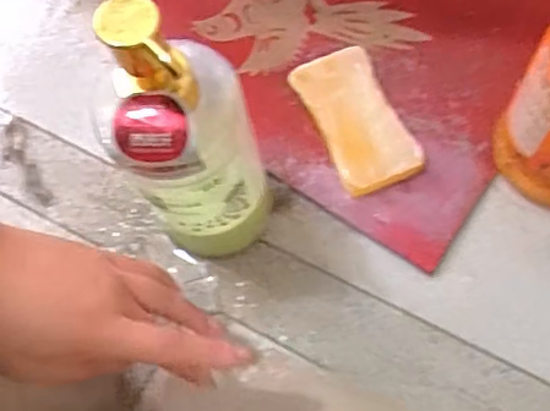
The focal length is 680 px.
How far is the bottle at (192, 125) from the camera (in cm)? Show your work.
Edge pixels: (136, 0), (210, 257)
Actual span: about 14.6 cm
Apparent span = sqrt((210 - 136)^2 + (257 - 0)^2) = 267 px
Depth = focal length * actual span / apparent span = 680 * 14.6 / 267 = 37.2 cm
